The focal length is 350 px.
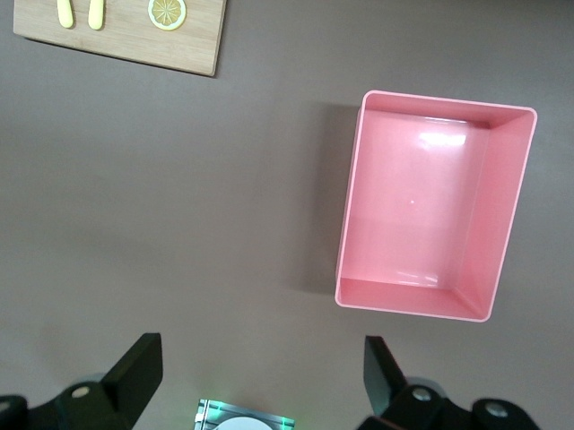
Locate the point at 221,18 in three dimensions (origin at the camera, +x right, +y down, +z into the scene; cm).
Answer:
(-10.8, -31.8, 55.2)

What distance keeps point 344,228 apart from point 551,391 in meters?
0.54

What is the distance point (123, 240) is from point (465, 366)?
0.69m

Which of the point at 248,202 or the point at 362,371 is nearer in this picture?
the point at 248,202

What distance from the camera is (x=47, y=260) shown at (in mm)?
652

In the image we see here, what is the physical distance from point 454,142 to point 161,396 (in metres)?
0.73

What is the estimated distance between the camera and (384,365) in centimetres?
12.2

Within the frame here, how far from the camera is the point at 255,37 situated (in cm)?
56.3

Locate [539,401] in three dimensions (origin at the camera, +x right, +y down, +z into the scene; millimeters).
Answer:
(480, 356, 660)

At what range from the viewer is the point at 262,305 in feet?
2.13

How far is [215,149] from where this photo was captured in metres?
0.60

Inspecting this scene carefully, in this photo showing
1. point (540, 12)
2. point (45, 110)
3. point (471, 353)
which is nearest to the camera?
point (540, 12)

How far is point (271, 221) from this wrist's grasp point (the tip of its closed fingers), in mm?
459

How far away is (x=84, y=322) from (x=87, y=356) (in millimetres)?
74

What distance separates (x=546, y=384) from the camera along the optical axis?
2.143ft

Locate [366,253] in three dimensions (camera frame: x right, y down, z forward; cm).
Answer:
(13.7, 6.7, 61.9)

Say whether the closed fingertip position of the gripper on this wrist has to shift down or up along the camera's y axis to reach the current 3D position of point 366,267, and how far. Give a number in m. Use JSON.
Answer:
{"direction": "down", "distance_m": 0.032}

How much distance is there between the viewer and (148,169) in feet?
2.00

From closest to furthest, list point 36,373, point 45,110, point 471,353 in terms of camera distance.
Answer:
point 45,110, point 471,353, point 36,373

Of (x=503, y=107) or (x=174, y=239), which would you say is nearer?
(x=503, y=107)

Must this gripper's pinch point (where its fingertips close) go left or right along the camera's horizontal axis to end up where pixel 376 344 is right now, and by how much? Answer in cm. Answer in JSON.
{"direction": "right", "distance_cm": 4.5}

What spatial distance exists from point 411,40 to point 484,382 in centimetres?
63.5

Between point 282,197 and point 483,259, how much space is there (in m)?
0.34

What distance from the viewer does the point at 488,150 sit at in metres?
0.57

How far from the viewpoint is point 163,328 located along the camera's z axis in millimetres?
668

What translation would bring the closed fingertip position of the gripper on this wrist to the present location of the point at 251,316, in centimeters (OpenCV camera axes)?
(-6.0, 13.0, 49.2)

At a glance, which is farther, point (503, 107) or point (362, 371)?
point (362, 371)
